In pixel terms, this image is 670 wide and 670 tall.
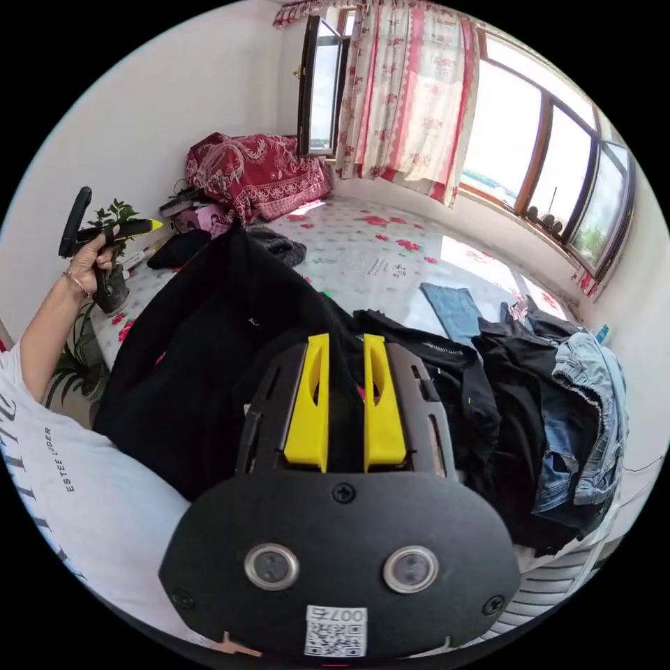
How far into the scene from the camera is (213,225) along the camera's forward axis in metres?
1.025

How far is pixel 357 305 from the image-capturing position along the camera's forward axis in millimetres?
751

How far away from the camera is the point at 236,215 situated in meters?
0.995

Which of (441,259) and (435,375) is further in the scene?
(441,259)

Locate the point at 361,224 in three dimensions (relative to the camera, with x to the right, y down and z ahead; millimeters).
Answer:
(195, -887, 1323)

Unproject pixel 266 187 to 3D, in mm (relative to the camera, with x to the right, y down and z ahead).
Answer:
(-516, -1151, 1144)

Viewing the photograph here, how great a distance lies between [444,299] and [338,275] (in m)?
0.505

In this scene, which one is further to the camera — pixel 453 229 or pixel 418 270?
pixel 453 229

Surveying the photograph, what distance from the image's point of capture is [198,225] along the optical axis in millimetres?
954

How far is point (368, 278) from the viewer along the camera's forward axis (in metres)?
0.871

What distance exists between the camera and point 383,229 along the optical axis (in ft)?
4.267

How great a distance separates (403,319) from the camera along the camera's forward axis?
722mm

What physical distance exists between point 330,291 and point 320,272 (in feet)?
0.492

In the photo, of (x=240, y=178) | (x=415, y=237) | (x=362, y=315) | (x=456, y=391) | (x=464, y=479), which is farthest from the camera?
(x=415, y=237)

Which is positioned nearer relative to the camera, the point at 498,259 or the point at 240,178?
the point at 240,178

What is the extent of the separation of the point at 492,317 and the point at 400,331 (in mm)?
617

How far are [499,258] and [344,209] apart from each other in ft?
4.975

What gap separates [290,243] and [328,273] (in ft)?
0.712

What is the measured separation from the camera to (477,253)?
1306 mm

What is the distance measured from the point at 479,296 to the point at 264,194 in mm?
1586

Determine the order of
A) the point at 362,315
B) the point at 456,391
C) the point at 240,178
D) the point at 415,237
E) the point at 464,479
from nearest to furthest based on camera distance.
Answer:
the point at 464,479
the point at 456,391
the point at 362,315
the point at 240,178
the point at 415,237

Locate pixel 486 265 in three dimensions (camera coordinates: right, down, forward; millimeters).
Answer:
(1166, -590, 1186)

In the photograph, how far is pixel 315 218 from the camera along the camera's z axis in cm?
134.0
